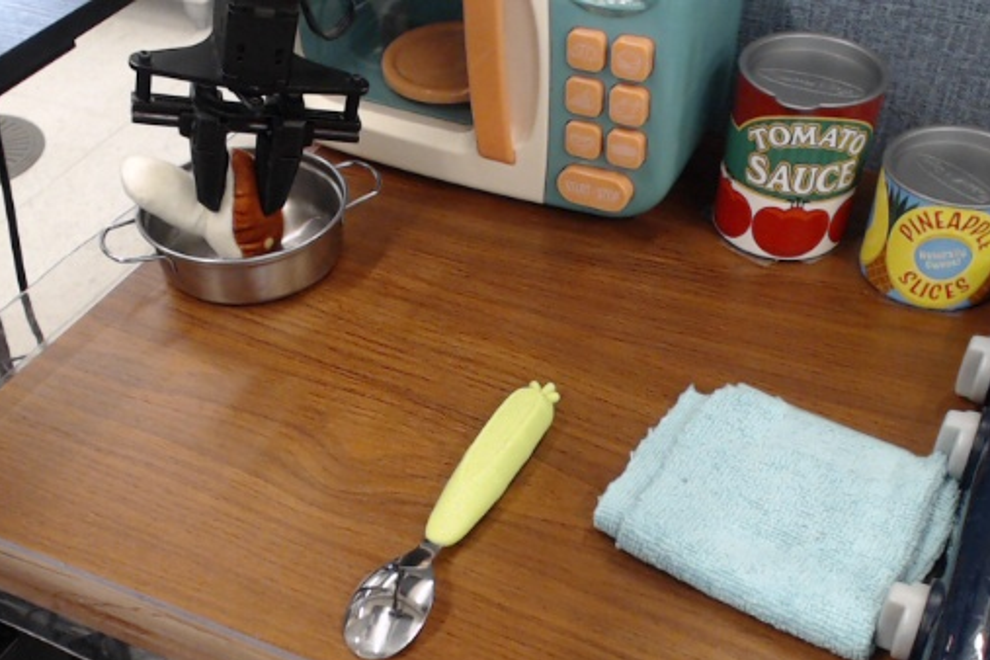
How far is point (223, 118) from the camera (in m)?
0.522
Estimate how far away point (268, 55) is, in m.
0.505
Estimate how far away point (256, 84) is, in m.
0.513
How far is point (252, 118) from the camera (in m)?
0.531
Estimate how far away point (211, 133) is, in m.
0.521
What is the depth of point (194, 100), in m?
0.517
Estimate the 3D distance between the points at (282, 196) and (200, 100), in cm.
5.8
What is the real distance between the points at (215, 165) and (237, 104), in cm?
2.9
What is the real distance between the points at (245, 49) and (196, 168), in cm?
6.1
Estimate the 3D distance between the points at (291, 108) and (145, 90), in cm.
6.3
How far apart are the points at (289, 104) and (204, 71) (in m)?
0.040
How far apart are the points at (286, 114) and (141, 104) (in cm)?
6.2
